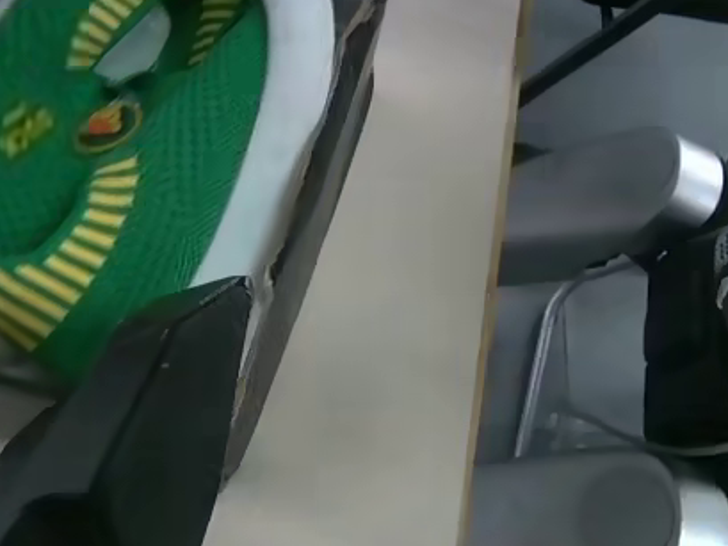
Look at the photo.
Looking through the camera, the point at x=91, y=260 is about 7.5 inches away.
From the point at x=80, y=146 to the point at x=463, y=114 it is 5.7 inches.
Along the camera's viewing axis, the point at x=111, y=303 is 7.5 inches out.
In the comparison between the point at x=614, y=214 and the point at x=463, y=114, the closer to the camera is the point at x=463, y=114.
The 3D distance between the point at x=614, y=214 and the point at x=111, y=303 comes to 14.5 inches.
